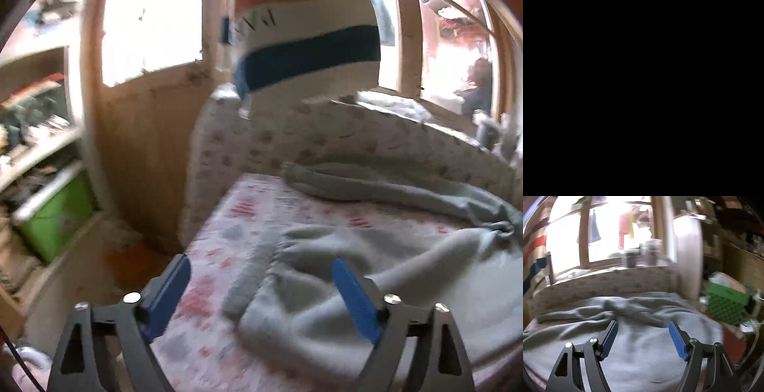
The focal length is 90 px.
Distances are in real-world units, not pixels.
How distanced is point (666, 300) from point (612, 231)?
0.974m

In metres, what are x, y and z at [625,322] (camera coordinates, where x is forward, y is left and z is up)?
(0.275, 0.055, -0.075)

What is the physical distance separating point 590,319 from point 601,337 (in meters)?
0.251

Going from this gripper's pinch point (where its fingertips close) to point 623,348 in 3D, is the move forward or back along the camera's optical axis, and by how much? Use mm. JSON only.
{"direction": "forward", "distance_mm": 47}

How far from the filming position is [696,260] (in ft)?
1.217

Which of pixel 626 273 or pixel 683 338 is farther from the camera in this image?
pixel 626 273

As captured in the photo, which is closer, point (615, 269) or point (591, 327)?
point (591, 327)

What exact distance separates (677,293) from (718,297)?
1.004 feet

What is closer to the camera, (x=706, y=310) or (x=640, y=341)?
(x=640, y=341)

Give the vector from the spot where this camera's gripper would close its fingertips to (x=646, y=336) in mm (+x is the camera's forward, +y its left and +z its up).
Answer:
(94, -6, -63)

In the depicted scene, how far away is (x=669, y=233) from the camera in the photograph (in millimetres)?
503

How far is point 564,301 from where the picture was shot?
404 mm

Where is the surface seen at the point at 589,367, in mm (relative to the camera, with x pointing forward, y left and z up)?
(40, 37, -47)

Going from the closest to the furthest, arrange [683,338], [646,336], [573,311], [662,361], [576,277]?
[683,338] < [662,361] < [646,336] < [573,311] < [576,277]

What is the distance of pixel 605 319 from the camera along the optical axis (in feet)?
0.902

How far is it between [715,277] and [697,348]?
1.015 feet

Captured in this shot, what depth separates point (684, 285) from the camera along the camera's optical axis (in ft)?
1.635

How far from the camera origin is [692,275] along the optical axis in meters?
0.423

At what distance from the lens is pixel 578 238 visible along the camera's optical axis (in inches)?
16.38

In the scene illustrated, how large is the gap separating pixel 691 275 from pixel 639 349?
1.413 feet

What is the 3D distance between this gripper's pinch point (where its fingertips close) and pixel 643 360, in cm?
8.4

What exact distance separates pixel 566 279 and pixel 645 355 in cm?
57.0

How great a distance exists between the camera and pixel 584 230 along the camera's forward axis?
1.338 feet

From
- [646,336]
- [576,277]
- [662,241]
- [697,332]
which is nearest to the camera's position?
[697,332]

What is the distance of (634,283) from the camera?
50.8 cm

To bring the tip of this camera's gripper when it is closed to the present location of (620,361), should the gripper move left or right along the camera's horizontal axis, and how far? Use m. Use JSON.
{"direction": "left", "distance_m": 0.047}

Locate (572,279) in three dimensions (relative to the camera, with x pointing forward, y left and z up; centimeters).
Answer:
(38.6, 38.3, 10.2)
